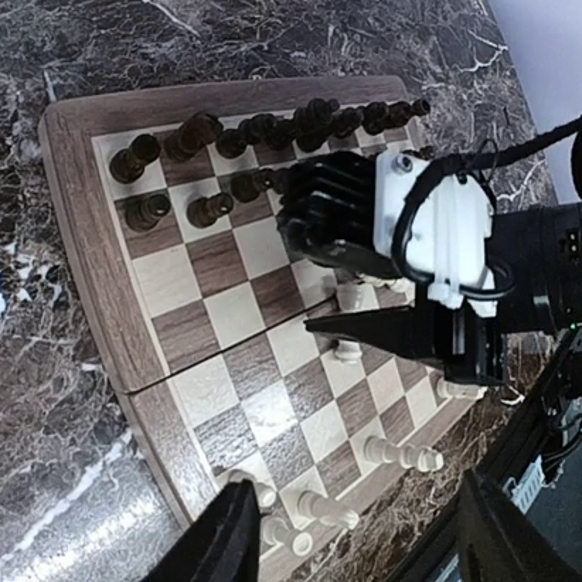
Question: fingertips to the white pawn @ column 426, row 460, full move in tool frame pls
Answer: 4.4 cm right, 13.9 cm down, 13.0 cm forward

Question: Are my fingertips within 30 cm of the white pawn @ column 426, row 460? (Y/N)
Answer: Y

